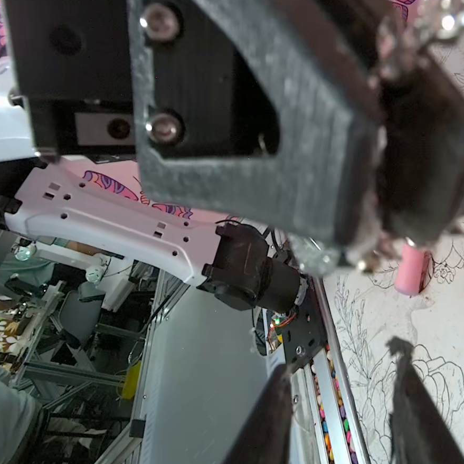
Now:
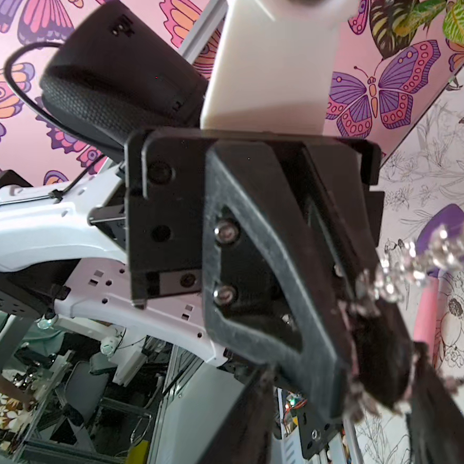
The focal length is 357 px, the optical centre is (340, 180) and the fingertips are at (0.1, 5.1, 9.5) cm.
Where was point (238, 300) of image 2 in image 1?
[184, 137]
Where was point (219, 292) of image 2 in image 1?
[155, 123]
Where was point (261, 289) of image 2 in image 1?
[219, 127]
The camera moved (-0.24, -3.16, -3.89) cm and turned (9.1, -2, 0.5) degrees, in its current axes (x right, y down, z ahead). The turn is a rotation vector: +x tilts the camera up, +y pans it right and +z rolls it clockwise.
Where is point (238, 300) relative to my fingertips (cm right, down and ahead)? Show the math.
Same point in image 1: (184, 137)
Lens distortion: small, but non-square pixels can throw off triangulation
Depth by eye: about 12.2 cm
Right of the camera: about -3.5 cm
Down from the camera: about 3.8 cm
Offset = (right, down, depth) - fingertips = (-3.5, 3.8, 12.2) - (0.1, 5.1, 9.5) = (-3.6, -1.3, 2.7) cm
Between the fingers? no
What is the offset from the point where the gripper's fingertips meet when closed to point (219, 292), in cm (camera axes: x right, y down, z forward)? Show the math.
Same point in image 1: (155, 123)
Lens distortion: small, but non-square pixels can throw off triangulation
Depth by eye: about 11.9 cm
Right of the camera: about -4.0 cm
Down from the camera: about 3.5 cm
Offset = (right, down, depth) - fingertips = (-4.0, 3.5, 11.9) - (0.1, 5.1, 9.5) = (-4.1, -1.6, 2.4) cm
Between the fingers? no
